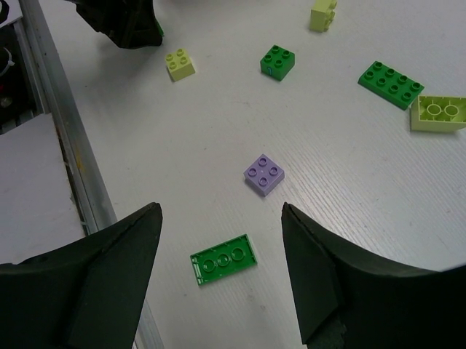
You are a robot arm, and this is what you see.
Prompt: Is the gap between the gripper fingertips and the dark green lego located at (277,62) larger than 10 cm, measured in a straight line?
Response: yep

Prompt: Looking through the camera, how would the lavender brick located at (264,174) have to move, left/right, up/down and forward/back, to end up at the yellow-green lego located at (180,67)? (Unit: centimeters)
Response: 10.5 left, then 14.5 up, then 7.4 forward

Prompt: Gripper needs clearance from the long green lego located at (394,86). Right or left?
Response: left

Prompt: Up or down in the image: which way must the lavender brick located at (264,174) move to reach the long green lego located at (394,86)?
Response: up

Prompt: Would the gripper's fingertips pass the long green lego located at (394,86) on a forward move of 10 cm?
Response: nope

